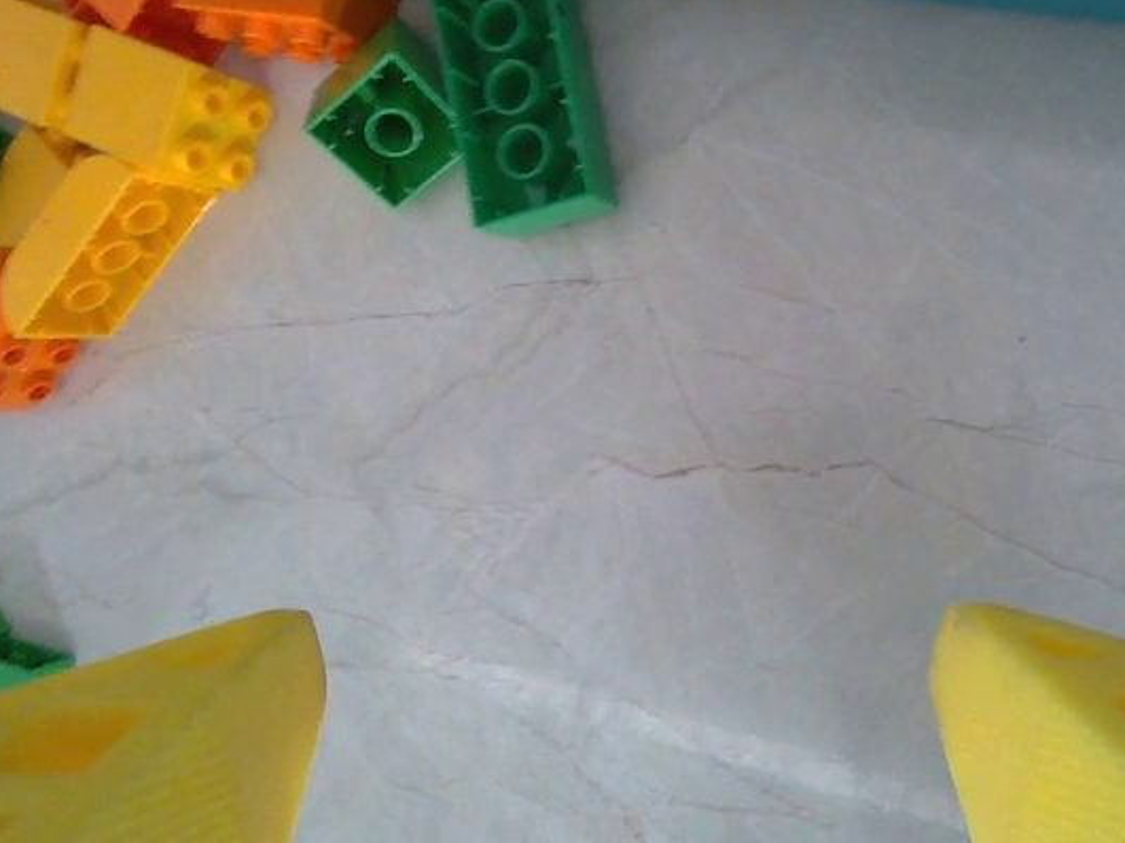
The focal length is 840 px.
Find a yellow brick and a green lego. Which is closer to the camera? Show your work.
Yellow brick: pixel (115, 223), depth: about 23.7 cm
Green lego: pixel (509, 26), depth: about 20.6 cm
Compare the depths: 20.6 < 23.7
Answer: green lego
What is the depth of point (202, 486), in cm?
25.5
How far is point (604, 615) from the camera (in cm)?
21.2
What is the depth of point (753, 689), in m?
0.200
